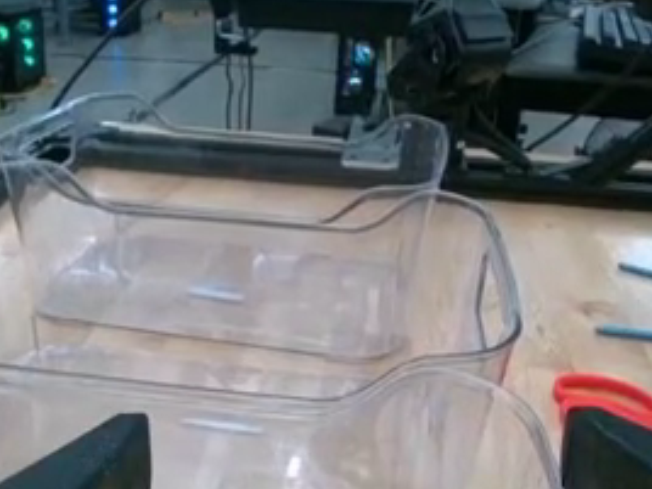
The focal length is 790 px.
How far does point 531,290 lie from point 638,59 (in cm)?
57.0

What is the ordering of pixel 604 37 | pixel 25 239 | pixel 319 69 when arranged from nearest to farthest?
pixel 25 239, pixel 604 37, pixel 319 69

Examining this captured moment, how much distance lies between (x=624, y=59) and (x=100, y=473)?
3.496 ft

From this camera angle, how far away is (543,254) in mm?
626

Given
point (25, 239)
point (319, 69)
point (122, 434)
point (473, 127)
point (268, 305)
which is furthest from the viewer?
point (319, 69)

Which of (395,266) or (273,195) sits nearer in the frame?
(395,266)

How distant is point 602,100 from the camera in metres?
1.057

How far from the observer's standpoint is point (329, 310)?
0.491m

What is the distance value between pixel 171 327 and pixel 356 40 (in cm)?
78.6

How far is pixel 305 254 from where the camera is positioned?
1.568 ft

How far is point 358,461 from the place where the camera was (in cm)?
28.1

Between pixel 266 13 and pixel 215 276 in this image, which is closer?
pixel 215 276

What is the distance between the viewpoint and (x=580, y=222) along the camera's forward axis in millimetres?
698

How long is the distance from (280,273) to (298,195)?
21.9 centimetres

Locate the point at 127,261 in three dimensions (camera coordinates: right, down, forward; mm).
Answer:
(-123, 11, 481)

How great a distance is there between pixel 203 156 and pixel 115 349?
36.7 cm

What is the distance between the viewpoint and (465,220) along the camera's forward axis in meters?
0.384

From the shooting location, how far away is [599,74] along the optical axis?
1.054 meters

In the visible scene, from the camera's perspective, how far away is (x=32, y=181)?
1.427 ft

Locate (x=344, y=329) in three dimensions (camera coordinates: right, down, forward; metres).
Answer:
(0.010, 0.052, 0.476)

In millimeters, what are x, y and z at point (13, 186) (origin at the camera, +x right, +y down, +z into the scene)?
(-174, -32, 430)

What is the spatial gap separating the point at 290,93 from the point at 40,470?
1.286m

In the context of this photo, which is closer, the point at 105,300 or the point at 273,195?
the point at 105,300
